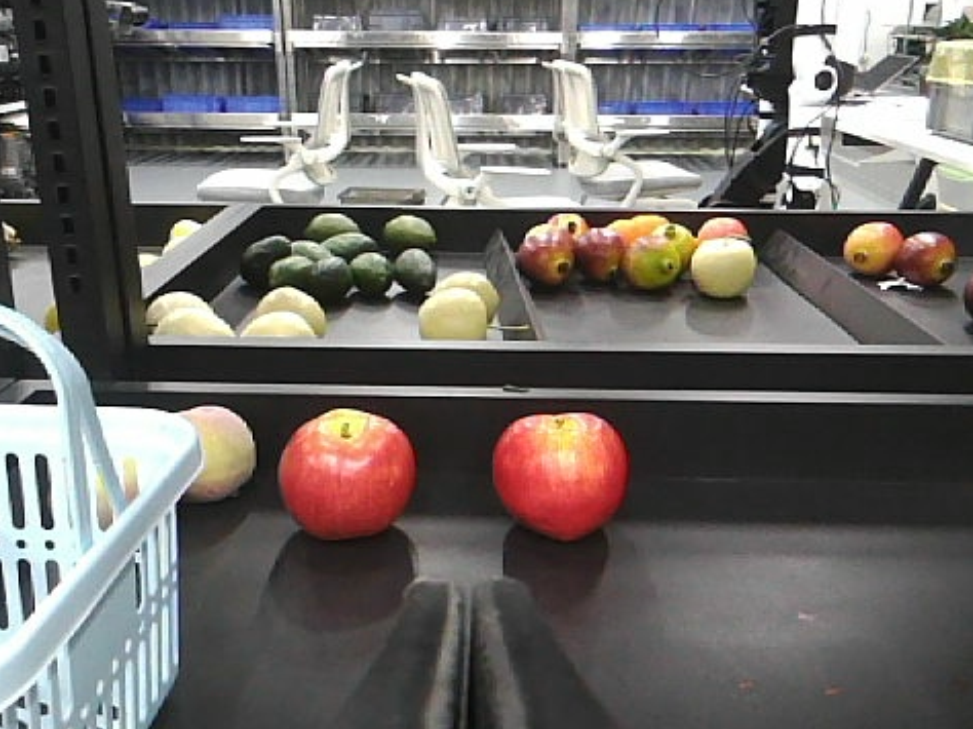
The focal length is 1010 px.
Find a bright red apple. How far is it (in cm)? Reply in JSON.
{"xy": [928, 257], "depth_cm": 134.7}
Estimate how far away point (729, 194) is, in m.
2.38
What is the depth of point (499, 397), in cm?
81.5
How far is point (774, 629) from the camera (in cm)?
62.9
